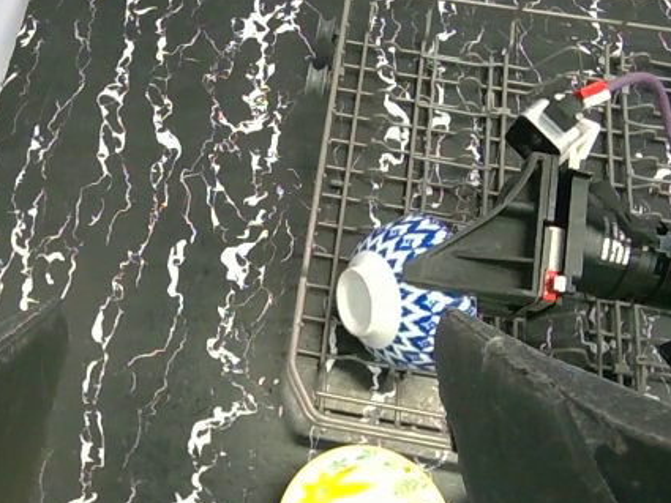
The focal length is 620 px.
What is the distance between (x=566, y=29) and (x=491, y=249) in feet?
1.21

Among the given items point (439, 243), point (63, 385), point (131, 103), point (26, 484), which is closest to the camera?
point (26, 484)

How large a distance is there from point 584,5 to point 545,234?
393 mm

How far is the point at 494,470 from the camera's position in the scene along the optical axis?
0.12 metres

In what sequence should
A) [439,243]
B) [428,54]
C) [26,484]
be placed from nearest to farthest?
[26,484], [439,243], [428,54]

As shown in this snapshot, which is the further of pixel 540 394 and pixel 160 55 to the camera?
pixel 160 55

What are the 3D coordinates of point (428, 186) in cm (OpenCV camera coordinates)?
(8.4, -6.0, 58.7)

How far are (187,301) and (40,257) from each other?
0.14 m

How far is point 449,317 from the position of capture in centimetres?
14.4

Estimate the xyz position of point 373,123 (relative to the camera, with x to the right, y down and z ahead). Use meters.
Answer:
(0.035, -0.123, 0.604)

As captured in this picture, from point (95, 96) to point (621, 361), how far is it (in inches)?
20.99

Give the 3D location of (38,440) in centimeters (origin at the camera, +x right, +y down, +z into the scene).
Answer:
(-6.3, 4.0, 12.5)

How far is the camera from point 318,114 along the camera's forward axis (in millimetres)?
602

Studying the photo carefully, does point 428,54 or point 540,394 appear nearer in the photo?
point 540,394

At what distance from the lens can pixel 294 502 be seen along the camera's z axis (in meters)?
0.44

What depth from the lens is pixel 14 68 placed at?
0.58 metres

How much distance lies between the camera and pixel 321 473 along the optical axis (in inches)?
17.86

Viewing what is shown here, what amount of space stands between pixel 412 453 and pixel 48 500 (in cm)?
28.9

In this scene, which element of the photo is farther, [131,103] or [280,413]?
[131,103]

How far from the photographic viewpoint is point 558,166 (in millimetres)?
422

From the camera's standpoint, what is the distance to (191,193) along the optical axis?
559 millimetres

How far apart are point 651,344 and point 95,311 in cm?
47.4

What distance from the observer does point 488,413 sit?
119 mm
